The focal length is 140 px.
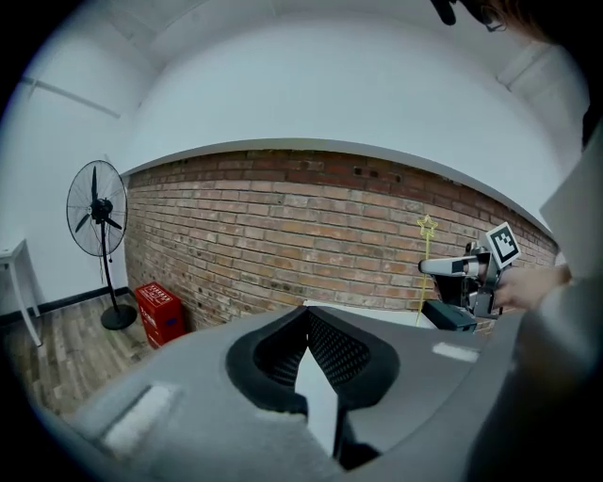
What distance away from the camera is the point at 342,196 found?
0.601m

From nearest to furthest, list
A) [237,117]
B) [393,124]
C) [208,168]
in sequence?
[393,124] < [237,117] < [208,168]

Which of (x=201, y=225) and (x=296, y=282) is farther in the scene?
(x=201, y=225)

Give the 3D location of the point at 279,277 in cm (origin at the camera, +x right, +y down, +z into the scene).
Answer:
(-11.4, 18.3, 66.3)

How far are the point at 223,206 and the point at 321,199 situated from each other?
0.512m

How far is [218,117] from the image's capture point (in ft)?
1.720

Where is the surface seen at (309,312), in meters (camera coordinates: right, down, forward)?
(0.005, 0.054, 0.099)

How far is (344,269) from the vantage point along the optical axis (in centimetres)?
61.5

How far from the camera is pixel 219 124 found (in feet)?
1.720

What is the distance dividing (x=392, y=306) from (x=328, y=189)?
63.5 centimetres

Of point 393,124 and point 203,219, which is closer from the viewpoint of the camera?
point 393,124

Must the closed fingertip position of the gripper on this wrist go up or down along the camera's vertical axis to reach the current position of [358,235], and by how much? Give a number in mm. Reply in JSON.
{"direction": "up", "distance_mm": 68}

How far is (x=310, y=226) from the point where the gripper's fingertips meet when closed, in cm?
53.1

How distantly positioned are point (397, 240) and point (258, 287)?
69.9 centimetres

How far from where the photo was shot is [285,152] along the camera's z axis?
0.627 meters

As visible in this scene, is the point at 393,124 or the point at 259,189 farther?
the point at 259,189

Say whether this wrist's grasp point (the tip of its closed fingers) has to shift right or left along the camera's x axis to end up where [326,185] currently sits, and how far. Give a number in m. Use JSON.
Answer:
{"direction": "right", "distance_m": 0.095}

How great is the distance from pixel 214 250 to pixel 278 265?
385 millimetres

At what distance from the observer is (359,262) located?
23.73 inches

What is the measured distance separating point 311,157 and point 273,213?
316 mm

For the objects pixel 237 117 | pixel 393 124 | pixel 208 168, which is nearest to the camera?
pixel 393 124

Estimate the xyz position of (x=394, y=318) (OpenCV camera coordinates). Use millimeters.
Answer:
(410, 360, 529)

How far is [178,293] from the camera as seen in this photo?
79.7 centimetres

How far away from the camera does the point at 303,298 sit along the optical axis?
25.58 inches

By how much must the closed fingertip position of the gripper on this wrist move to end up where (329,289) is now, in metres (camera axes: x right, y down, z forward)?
(0.112, 0.180, 0.519)

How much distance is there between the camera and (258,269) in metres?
0.678

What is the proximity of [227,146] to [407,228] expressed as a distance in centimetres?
92.3
